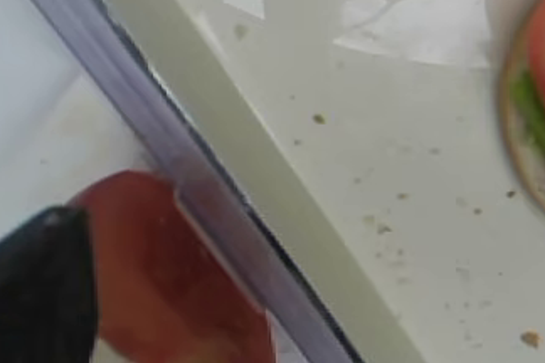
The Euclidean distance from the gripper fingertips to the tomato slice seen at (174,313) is 0.086 meters.
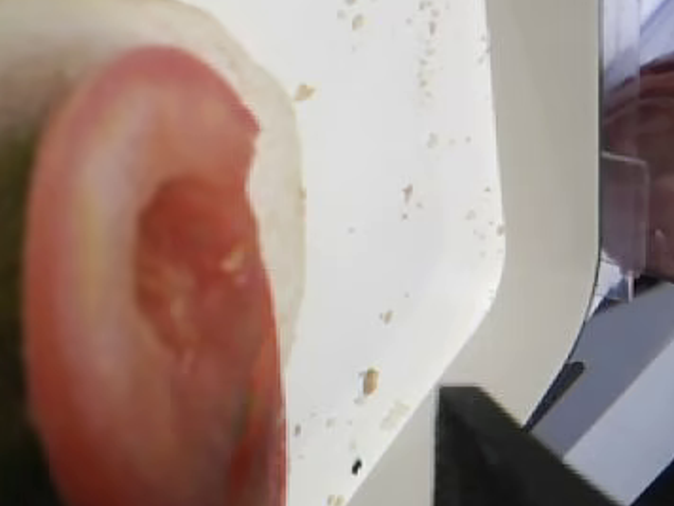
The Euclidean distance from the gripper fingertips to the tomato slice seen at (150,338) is 0.038 meters.
